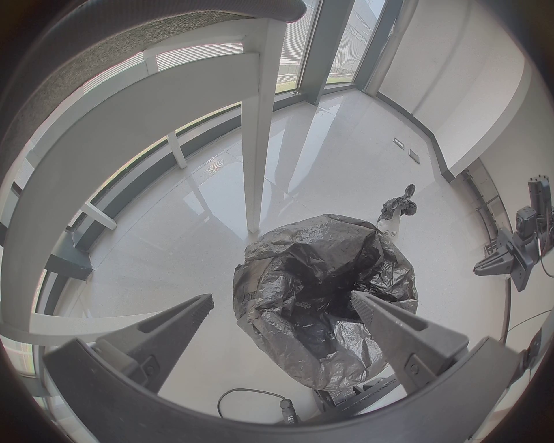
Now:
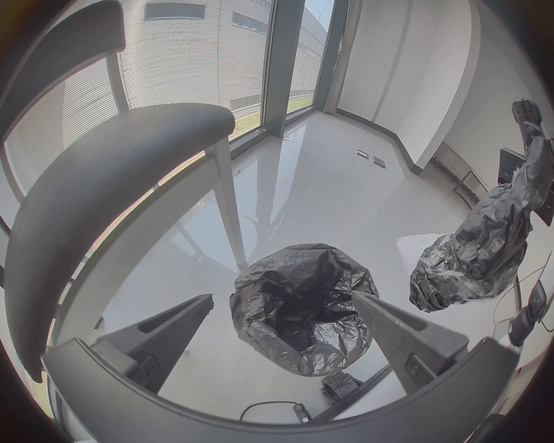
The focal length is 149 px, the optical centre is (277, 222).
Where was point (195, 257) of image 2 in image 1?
[200, 213]
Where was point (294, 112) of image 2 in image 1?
[333, 84]
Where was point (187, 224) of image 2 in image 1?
[198, 176]
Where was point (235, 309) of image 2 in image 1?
[240, 287]
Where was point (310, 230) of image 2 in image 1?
[334, 208]
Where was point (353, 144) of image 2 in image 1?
[390, 131]
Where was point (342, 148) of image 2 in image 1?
[379, 131]
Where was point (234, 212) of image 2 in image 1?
[262, 156]
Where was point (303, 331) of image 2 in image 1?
[319, 326]
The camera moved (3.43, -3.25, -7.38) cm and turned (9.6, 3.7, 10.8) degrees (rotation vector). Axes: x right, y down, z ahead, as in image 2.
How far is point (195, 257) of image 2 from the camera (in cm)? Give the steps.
In image 1: (200, 213)
Lens distortion: too large to triangulate
Estimated depth ≈ 47.7 cm
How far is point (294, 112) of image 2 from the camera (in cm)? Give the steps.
In image 1: (333, 84)
Lens distortion: too large to triangulate
Estimated depth ≈ 146.9 cm
